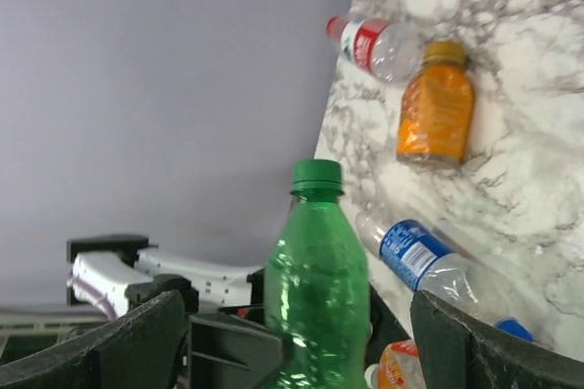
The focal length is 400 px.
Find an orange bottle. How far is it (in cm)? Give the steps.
Pixel: (436, 106)
Edges: (425, 164), (449, 42)
Apparent size = sqrt((449 - 425)^2 + (164 - 42)^2) = 124 px
Physical size ≈ 11.9 cm
Depth = focal length * physical size / apparent size = 400 * 11.9 / 124 = 38.4 cm
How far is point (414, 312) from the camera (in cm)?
14.1
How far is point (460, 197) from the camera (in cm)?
40.2
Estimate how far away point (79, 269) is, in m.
0.522
